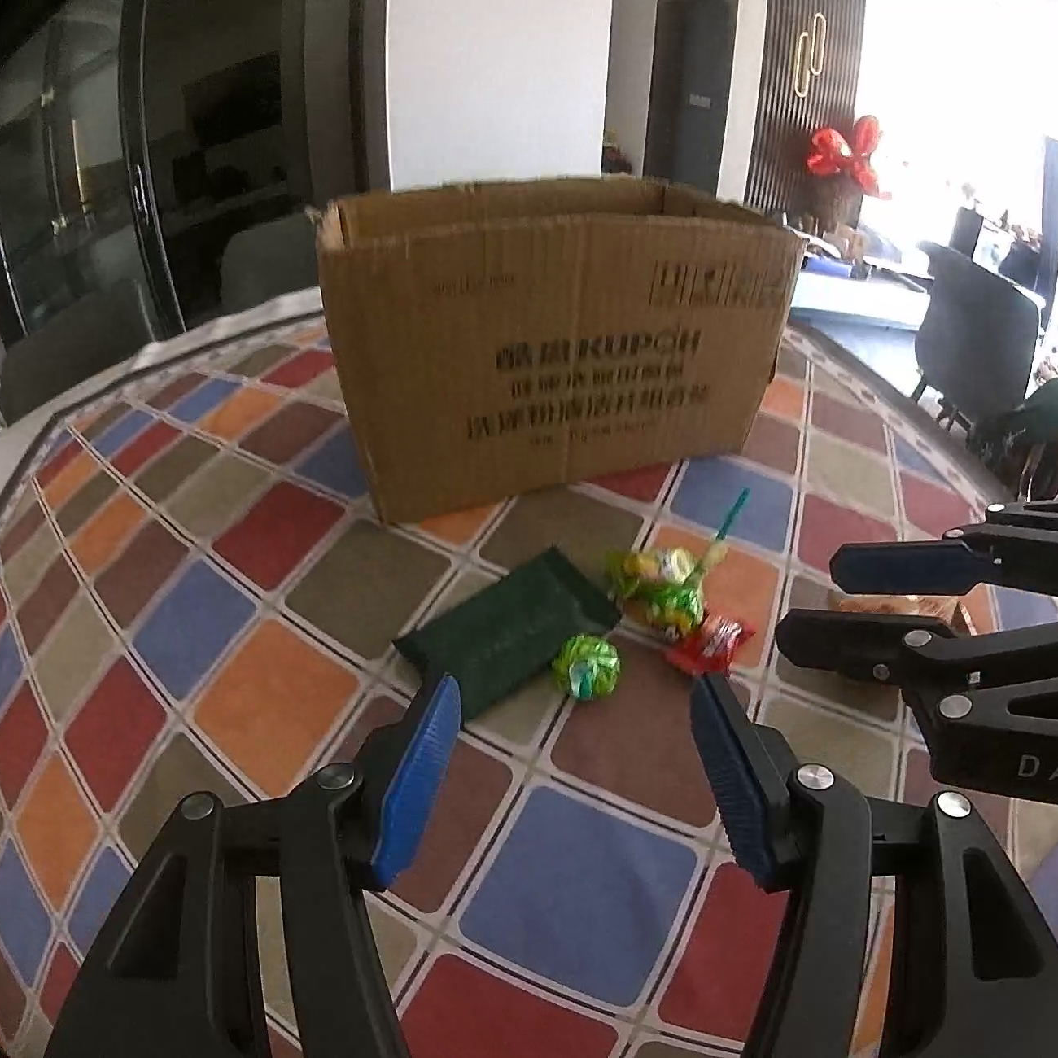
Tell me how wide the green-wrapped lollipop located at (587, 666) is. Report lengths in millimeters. 25 millimeters
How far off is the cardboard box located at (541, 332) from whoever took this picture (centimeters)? 19.7 centimeters
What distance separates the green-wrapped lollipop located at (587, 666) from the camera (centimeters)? 18.3 centimeters
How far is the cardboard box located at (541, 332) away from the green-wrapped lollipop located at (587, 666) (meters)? 0.138 meters
